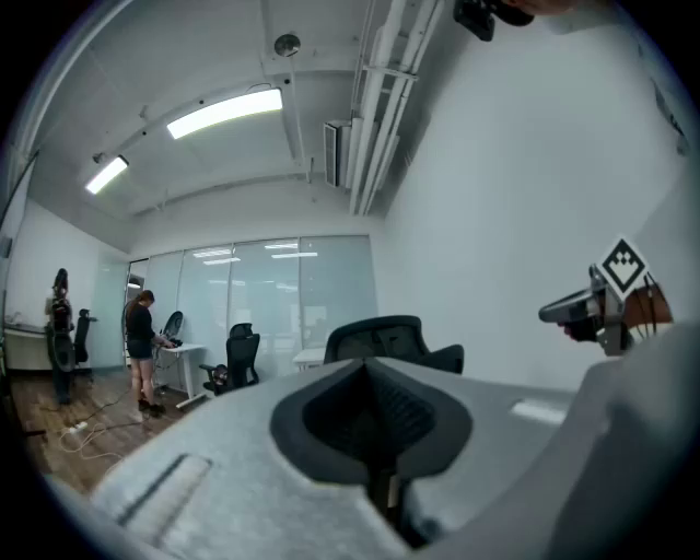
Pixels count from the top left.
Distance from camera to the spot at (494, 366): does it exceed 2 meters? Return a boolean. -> False
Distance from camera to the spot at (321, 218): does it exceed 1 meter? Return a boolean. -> True
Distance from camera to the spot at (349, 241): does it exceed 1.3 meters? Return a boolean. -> True
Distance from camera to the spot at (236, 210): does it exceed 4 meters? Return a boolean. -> False
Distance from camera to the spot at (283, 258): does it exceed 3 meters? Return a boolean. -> False
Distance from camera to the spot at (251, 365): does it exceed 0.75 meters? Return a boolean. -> True
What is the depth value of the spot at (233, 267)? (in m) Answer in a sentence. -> I'd say 2.08 meters.
